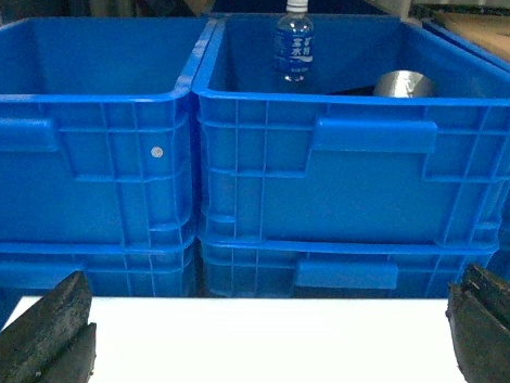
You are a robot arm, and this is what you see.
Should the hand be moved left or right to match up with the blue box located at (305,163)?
right
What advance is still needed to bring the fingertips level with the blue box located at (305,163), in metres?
0.280 metres
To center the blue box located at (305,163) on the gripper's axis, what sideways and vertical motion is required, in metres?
0.057 metres to the right, 0.112 metres down
